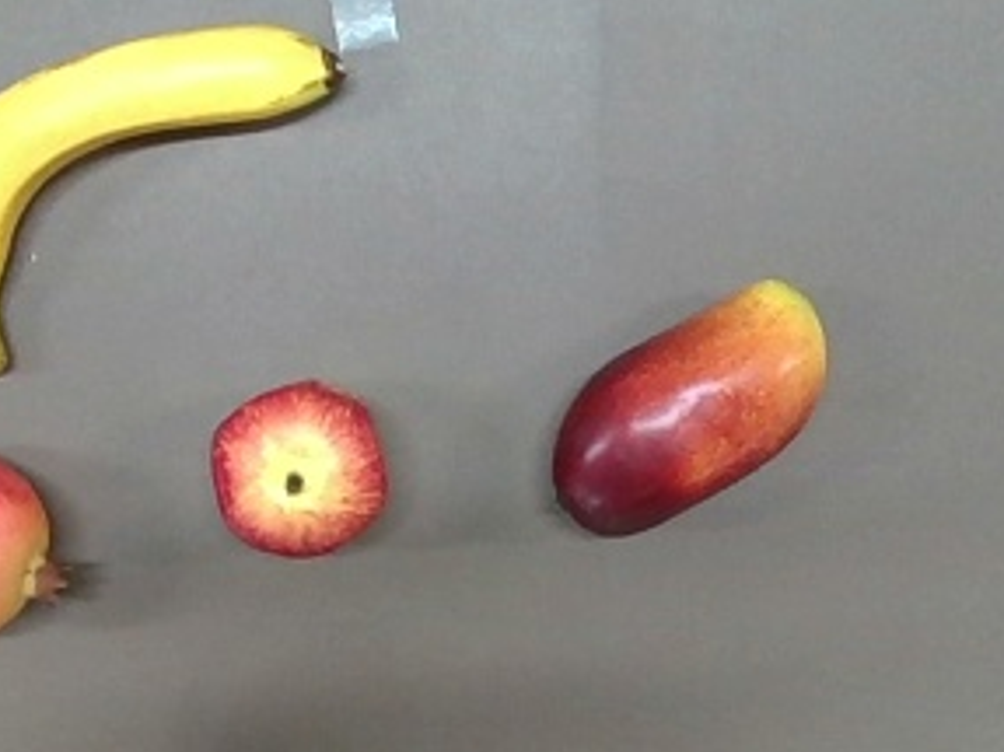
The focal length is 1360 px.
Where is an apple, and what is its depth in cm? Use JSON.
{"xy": [302, 480], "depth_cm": 50.1}
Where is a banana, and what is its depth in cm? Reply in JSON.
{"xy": [239, 71], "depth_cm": 50.8}
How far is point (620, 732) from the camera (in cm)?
58.4
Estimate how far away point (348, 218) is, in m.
0.546
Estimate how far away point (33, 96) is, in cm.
51.0
